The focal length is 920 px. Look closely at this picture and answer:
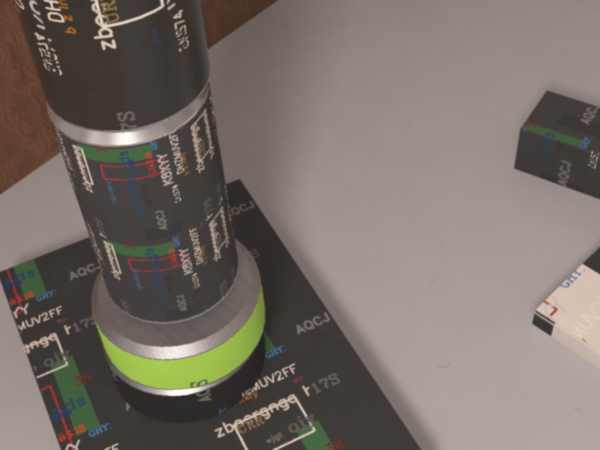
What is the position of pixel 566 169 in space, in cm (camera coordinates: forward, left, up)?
(61.0, -17.7, 3.7)

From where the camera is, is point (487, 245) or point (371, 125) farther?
point (371, 125)

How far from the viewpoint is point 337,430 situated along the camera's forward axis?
1.550 ft

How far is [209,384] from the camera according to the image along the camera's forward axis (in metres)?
0.458

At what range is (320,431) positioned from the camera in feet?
1.550

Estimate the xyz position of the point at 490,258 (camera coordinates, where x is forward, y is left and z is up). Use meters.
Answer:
(0.584, -0.121, -0.021)

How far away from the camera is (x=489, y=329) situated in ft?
1.794

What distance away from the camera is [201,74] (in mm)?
350

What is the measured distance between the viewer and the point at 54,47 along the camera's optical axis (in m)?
0.317

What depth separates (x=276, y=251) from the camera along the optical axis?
558mm

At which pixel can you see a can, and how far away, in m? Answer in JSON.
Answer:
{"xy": [156, 212], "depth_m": 0.378}

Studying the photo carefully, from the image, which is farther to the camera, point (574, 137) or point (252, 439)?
point (574, 137)

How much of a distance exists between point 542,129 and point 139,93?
35.2 cm

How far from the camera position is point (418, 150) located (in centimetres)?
65.5

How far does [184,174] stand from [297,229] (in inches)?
9.59

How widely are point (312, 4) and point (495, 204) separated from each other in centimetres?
27.4

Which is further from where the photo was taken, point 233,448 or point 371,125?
point 371,125

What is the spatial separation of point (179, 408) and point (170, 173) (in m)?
0.151
